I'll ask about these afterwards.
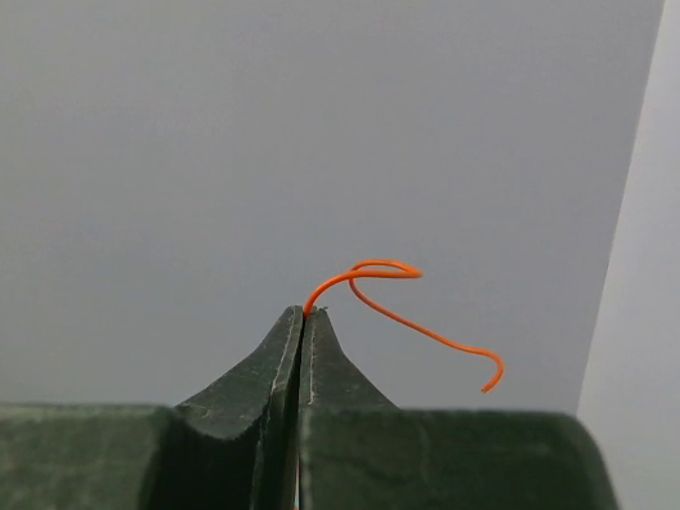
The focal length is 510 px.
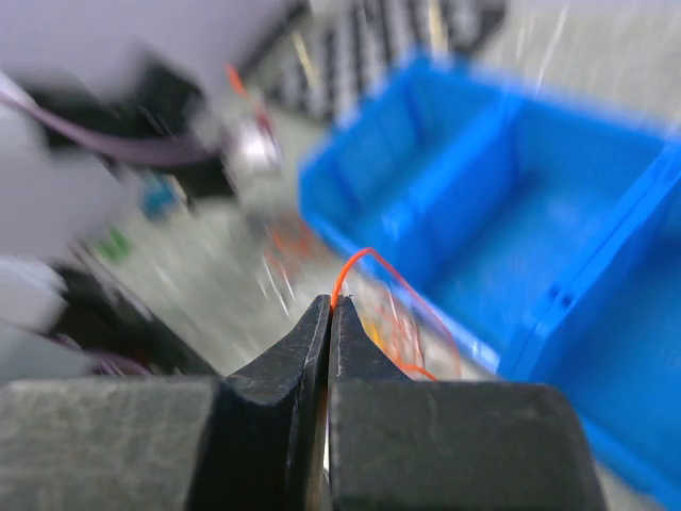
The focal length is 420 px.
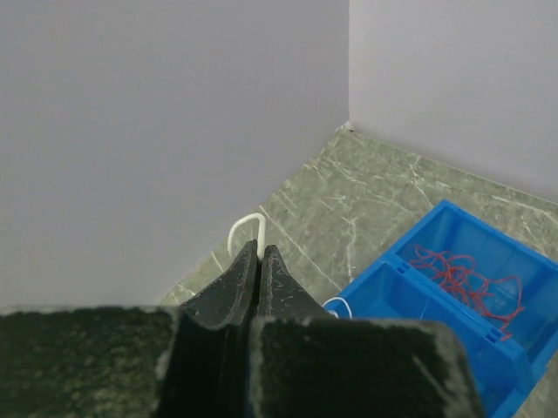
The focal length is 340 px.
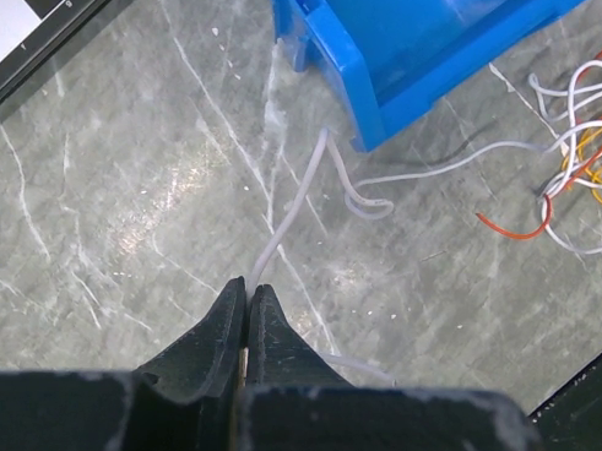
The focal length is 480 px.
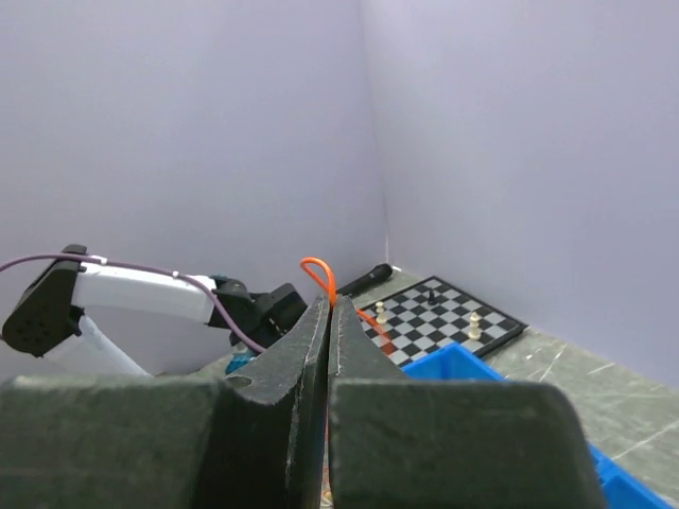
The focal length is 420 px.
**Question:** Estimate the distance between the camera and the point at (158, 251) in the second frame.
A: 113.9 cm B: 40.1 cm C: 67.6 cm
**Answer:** C

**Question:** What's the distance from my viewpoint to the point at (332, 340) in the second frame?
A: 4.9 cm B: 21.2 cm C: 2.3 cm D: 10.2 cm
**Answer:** D

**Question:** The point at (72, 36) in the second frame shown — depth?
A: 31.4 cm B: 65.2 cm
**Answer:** B

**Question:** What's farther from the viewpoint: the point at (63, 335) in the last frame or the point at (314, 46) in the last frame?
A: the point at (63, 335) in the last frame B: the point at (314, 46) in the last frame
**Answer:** B

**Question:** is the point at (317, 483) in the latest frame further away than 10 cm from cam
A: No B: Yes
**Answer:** A

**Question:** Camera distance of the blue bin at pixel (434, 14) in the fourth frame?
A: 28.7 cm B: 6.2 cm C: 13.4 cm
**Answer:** A

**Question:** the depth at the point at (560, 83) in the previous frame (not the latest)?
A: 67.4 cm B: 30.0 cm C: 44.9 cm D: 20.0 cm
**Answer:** B

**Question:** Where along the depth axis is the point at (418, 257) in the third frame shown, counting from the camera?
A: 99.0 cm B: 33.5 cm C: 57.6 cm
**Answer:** C

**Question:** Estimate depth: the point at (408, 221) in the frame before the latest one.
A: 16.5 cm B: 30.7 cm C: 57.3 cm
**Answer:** B

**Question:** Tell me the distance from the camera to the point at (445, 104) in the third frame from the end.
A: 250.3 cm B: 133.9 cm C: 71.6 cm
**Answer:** C

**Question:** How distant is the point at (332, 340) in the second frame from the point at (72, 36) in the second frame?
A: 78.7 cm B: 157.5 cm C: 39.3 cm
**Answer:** A

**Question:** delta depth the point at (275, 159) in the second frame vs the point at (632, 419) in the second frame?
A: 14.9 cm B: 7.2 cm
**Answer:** A

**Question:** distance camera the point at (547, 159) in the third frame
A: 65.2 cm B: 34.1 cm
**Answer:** A

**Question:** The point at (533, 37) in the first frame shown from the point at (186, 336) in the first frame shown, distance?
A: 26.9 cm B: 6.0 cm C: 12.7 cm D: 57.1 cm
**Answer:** D

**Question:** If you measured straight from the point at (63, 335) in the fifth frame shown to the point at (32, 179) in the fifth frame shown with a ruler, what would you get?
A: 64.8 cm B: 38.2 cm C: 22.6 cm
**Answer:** B

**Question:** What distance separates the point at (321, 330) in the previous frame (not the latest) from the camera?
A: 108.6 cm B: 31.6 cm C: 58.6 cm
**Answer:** B

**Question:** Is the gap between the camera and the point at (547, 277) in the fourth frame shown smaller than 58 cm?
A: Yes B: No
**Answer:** A

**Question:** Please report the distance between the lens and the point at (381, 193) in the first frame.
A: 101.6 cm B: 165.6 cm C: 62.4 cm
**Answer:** C

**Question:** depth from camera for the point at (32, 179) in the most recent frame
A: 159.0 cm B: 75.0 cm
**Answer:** B

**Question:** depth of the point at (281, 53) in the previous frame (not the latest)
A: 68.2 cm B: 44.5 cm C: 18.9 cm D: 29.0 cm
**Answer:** D

